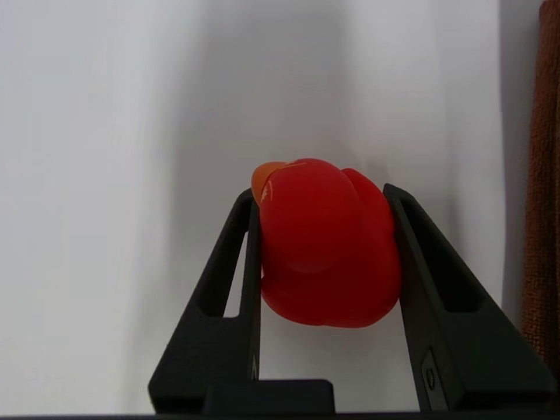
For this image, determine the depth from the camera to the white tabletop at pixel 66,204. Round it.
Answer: Maybe 16 cm.
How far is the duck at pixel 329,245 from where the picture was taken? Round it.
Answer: Close to 9 cm.
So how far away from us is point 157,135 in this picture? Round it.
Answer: It's about 16 cm away.
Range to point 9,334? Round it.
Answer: Somewhere near 15 cm.
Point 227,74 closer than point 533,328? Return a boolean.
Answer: false
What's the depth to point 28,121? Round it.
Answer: The depth is 17 cm.
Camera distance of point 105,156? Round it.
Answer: Roughly 16 cm from the viewpoint.
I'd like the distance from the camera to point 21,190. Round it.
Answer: About 16 cm from the camera.
